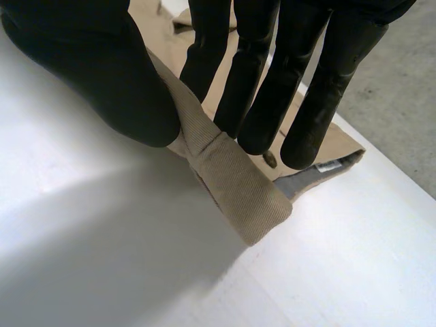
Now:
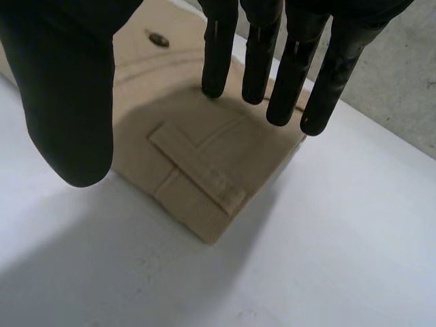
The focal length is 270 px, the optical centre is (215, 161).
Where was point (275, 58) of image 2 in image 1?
hidden
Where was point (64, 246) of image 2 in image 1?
[173, 258]
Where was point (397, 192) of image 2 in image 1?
[412, 248]
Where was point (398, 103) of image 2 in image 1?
[427, 159]
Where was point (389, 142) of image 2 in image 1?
[412, 194]
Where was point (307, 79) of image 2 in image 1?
[343, 120]
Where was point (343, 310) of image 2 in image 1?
out of view
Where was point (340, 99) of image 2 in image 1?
[372, 144]
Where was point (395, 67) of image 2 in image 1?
[431, 124]
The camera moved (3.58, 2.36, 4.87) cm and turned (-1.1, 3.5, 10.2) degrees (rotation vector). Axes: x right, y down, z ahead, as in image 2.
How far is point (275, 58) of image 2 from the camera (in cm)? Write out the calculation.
Match in image 1: hidden, so can't triangulate
Depth ≈ 59.8 cm
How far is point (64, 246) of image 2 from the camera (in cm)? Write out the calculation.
Match in image 1: (173, 258)
Lens distortion: small
Without the rotation = (173, 258) rotated by (1.1, -3.5, -10.2) degrees = (174, 260)
Shift in x = 174 − 64 = 110 px
Pixels from centre = 174 − 215 = -41 px
Depth = (focal length × move right − pixels from centre × move ahead) ÷ shift = (270 × 3.58 − (-41) × 4.87) ÷ 110 = (966.6 − (-199.67)) ÷ 110 = 1166.27 ÷ 110 = 10.6 cm
